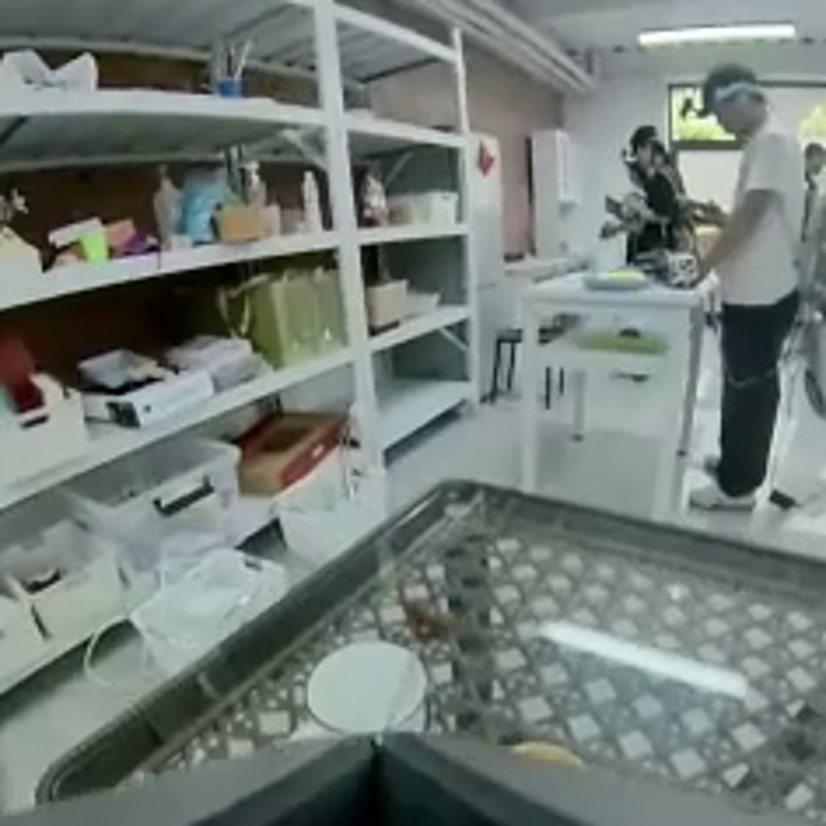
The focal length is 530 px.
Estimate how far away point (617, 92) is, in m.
4.337
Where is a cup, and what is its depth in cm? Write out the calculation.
Location: (365, 687)
Opposite edges: (306, 684), (425, 684)
Apparent size = 425 − 306 = 119 px
Actual size ≈ 7.4 cm
Depth = focal length × actual size / apparent size = 530 × 7.4 / 119 = 33.0 cm
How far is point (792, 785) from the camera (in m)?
0.286
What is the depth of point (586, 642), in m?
0.449
